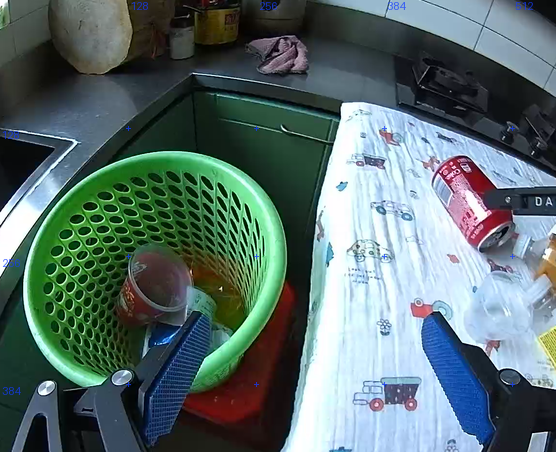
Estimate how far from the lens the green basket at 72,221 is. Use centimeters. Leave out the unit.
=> 28.9
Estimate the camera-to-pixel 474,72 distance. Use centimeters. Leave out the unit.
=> 76.5
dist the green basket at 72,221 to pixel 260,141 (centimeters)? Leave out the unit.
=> 45.5
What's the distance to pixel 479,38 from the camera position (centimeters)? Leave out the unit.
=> 68.8
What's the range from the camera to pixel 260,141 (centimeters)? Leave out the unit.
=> 65.5
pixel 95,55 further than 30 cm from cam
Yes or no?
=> yes
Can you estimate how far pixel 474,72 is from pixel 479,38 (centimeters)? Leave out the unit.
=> 13.0
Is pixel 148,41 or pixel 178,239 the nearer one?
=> pixel 178,239
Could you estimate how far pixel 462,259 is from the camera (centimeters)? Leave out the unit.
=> 28.2
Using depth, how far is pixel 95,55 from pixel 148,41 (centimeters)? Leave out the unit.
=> 16.5
